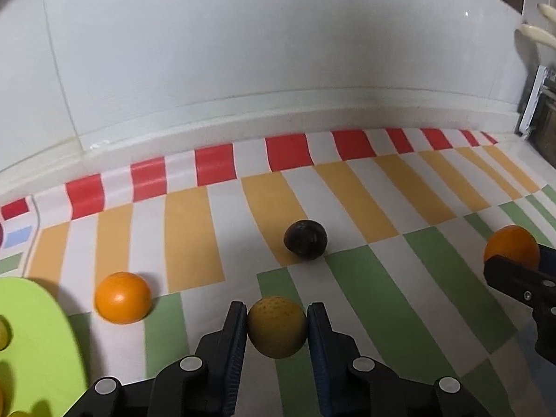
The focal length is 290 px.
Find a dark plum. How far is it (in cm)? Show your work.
Position in the image: (303, 238)
Edge pixels: (291, 224), (322, 254)
Size in the image = √((322 − 291)² + (254 − 224)²) = 43 px
True size ≈ 2.9 cm
Depth = focal length × true size / size in the image = 290 × 2.9 / 43 = 19.6 cm
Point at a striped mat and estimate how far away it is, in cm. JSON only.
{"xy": [377, 290], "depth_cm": 17.7}
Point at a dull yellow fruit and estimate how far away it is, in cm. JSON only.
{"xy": [276, 326], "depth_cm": 10.7}
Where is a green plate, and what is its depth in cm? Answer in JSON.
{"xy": [42, 331], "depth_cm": 13.1}
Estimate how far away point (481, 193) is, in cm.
25.5
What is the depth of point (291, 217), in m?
0.22
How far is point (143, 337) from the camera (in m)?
0.15
